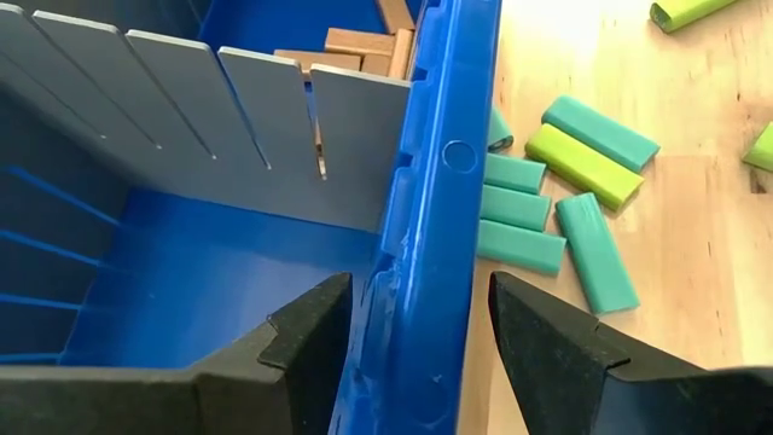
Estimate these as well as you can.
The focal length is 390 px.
### Estimate the width of the teal block at 608,285: is it below 2 in? (yes/no)
Yes.

### Which is it in the photo: is the teal block at 608,285 to the left or to the right of the tan wooden block at 347,41?
right

### Relative to where the teal block at 608,285 is in the frame, is the tan wooden block at 347,41 up or down?
up

